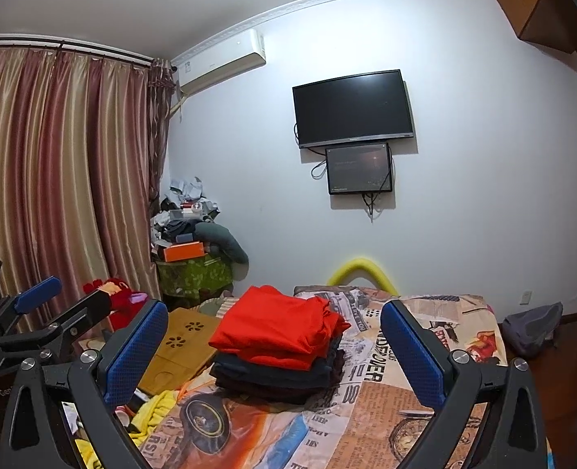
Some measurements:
The yellow cloth seen at <153, 407> is at a depth of 0.431 metres.
The distance from the camera to point <139, 37> is 1.350 metres.
Point <429, 413> lies at roughly 0.369 metres from the camera.
From the lens, point <206, 231> is about 1.709 metres away.
From the look of it, point <352, 52> is 1.335 metres from the camera.
The distance separating point <206, 231> and the yellow cloth seen at <153, 407> is roughly 1.378 metres.
